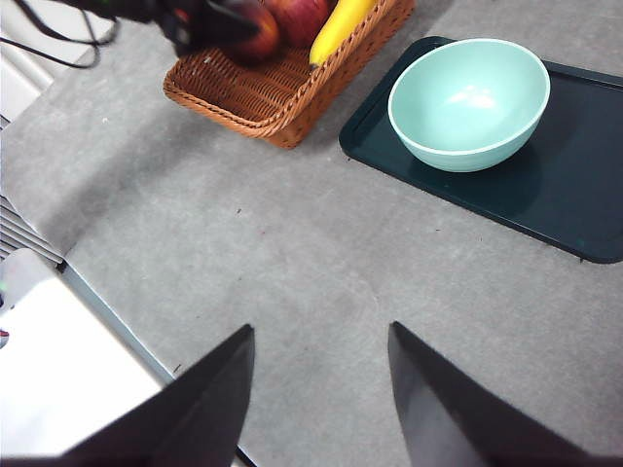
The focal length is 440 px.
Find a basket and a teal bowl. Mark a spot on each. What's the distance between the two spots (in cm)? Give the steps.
Basket: at (274, 101), depth ≈ 49.7 cm
Teal bowl: at (468, 102), depth ≈ 39.8 cm
Difference in the image plane ≈ 18.9 cm
Depth difference = 49.7 − 39.8 = 9.9 cm
Straight-line distance = √(difference in the image plane² + depth difference²) = √(18.9² + 9.9²) = 21.3 cm
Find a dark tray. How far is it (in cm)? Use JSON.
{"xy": [557, 192], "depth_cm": 34.0}
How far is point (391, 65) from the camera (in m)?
0.476
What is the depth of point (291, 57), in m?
0.524
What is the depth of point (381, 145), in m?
0.423
